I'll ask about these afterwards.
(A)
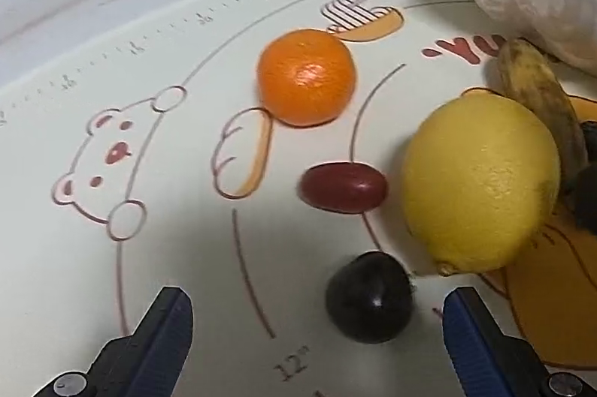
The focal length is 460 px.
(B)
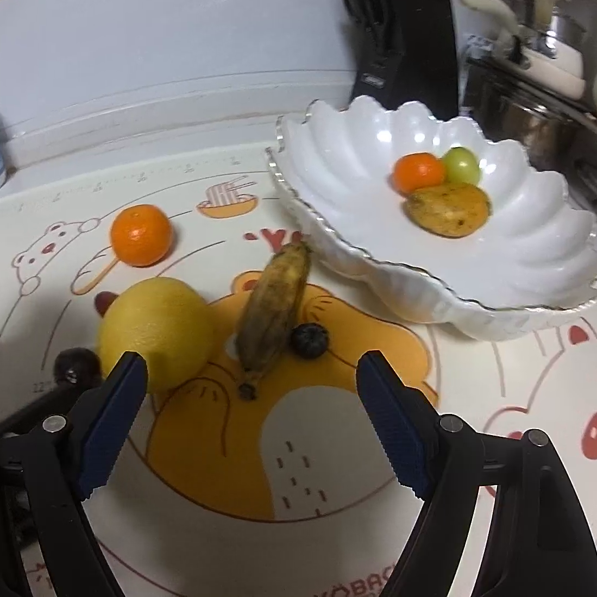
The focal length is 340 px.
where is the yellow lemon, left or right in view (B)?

Left

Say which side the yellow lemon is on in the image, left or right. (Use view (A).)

Right

